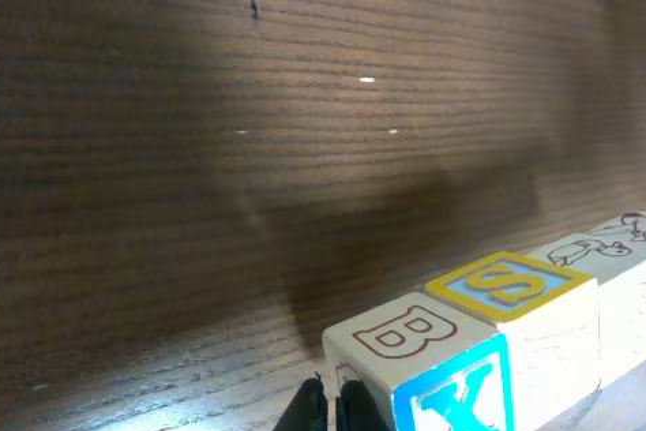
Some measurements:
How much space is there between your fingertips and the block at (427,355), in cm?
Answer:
2.4
